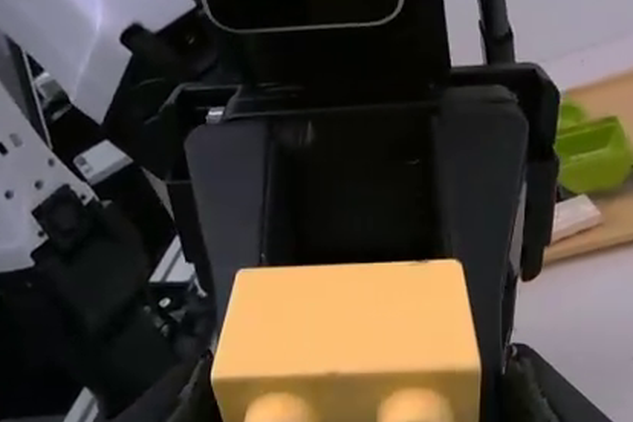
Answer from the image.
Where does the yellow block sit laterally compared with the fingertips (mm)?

2 left

